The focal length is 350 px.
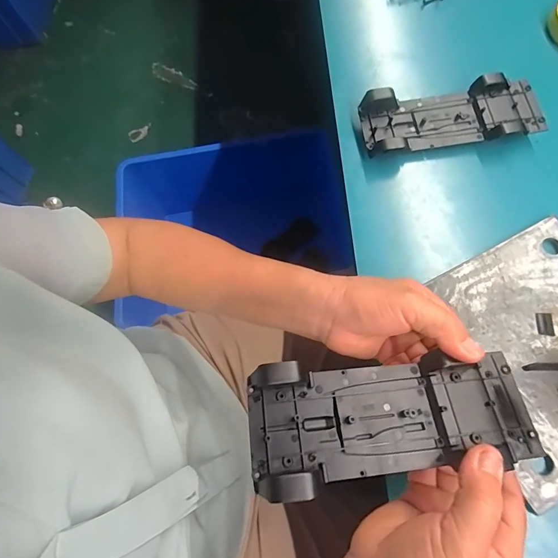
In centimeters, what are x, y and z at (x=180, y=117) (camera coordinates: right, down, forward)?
(-40.9, -67.5, 144.3)

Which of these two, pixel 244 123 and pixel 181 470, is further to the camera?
pixel 244 123

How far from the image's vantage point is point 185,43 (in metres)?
1.27

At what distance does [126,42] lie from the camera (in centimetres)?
135.0

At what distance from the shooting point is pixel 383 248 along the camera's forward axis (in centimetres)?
36.5

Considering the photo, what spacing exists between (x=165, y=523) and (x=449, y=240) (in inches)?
13.81

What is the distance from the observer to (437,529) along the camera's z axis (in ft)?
0.68

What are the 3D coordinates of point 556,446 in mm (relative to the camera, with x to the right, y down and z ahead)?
(227, 137, 297)

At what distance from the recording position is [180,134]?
1469mm

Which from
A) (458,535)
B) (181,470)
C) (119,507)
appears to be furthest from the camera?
(181,470)

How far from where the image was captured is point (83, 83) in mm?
1363

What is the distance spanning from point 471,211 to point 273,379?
28.6 cm

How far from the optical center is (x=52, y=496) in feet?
0.65

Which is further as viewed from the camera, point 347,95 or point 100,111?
point 100,111

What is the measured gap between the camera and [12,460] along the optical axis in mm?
191

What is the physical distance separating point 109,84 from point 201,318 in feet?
4.29

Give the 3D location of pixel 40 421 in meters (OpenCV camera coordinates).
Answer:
(-0.139, 0.082, 0.208)

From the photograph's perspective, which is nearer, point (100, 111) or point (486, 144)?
point (486, 144)

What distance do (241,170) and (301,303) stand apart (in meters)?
0.79

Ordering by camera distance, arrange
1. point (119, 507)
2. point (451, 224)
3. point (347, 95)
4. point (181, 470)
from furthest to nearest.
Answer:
point (347, 95)
point (451, 224)
point (181, 470)
point (119, 507)

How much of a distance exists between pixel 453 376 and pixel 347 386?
7.9 cm

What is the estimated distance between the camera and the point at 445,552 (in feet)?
0.65

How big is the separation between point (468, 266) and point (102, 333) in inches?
13.43
